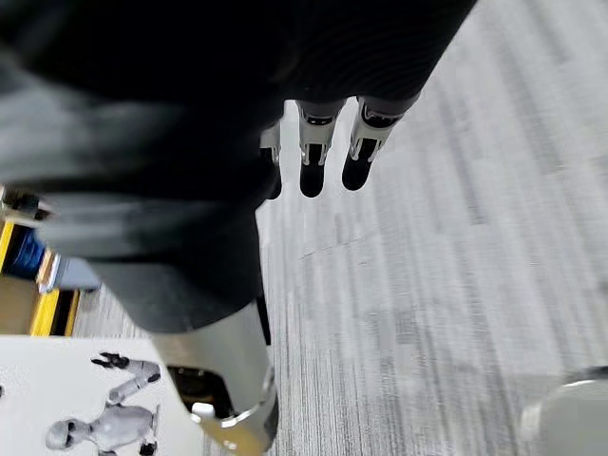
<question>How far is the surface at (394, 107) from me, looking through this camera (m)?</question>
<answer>0.094</answer>
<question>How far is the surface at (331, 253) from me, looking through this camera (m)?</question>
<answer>0.732</answer>
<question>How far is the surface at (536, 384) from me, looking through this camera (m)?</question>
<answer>0.412</answer>
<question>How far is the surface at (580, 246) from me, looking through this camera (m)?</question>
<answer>0.411</answer>
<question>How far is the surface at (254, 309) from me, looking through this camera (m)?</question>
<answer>0.072</answer>
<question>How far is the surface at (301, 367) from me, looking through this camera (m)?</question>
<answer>0.717</answer>
